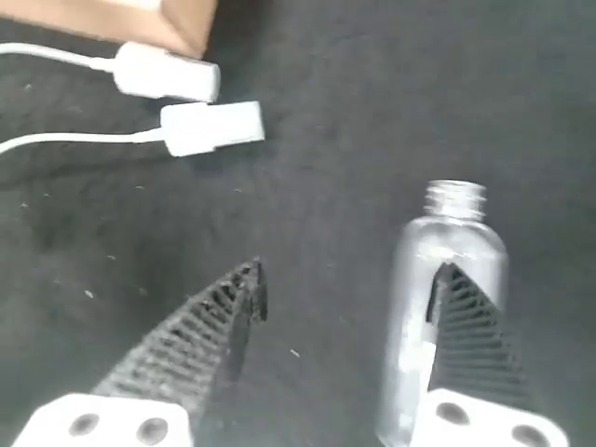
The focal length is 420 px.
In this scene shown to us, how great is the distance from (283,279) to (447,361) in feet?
0.395

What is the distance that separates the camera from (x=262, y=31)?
0.683 feet

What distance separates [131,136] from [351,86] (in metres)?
0.111

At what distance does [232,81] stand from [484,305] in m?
0.157

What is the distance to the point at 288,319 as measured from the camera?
0.204 metres

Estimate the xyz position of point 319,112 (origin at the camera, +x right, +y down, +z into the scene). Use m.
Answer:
(0.014, -0.052, 0.205)

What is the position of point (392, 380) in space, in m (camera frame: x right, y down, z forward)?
(0.042, 0.067, 0.176)

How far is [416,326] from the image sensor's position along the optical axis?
0.565ft

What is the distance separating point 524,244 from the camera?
7.67 inches

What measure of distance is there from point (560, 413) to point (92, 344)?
225 mm

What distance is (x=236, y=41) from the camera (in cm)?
20.9

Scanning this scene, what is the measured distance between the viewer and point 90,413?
0.250 feet

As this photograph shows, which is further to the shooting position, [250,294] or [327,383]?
[327,383]

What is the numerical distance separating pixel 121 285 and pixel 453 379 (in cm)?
17.3

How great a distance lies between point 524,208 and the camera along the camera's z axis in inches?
7.68

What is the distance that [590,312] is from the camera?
192 millimetres

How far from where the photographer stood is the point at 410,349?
0.170m

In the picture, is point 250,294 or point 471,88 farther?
point 471,88

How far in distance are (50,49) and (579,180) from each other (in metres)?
0.265

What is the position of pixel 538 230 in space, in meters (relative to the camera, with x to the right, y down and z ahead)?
(0.113, 0.005, 0.194)

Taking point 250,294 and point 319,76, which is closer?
point 250,294
